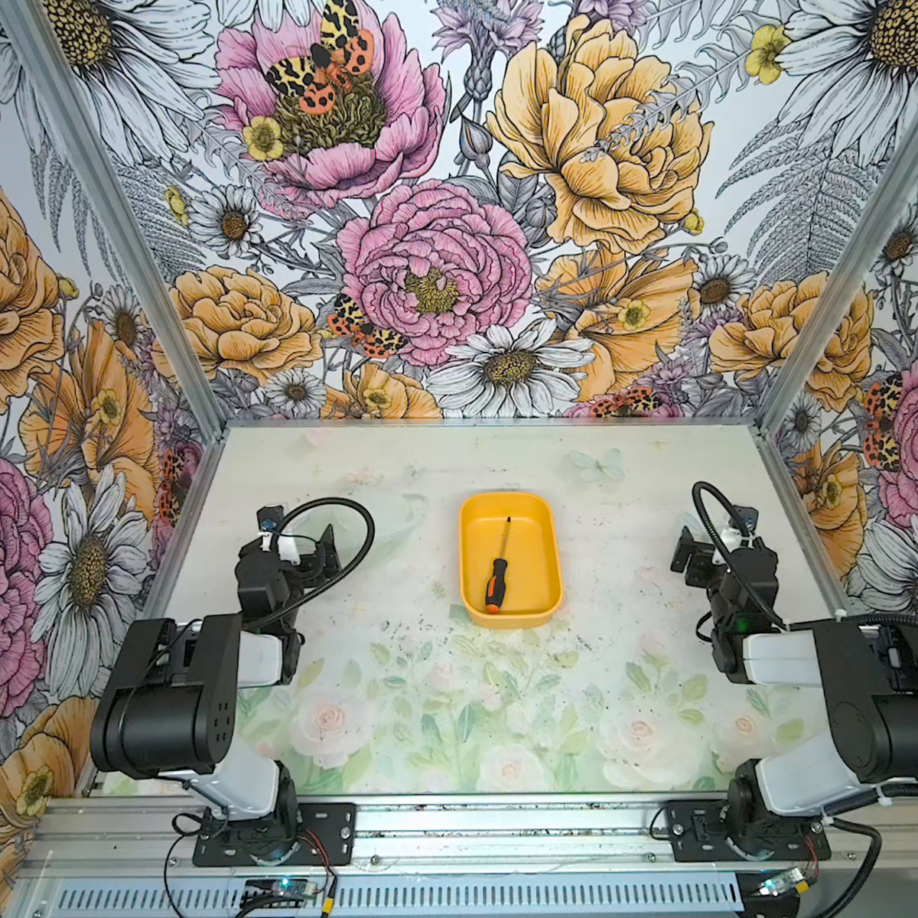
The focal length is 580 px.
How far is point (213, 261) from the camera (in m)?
0.998
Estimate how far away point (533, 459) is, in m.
1.178
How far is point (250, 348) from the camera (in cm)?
113.6
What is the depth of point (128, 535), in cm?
96.7
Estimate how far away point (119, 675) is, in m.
0.483
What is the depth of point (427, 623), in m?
0.948
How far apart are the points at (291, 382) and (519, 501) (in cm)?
54.2
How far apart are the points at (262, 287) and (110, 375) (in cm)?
29.1
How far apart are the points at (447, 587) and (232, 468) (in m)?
0.512
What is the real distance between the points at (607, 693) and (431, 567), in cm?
35.1
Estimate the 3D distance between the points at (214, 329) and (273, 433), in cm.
24.1
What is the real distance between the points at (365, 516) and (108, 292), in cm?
56.9
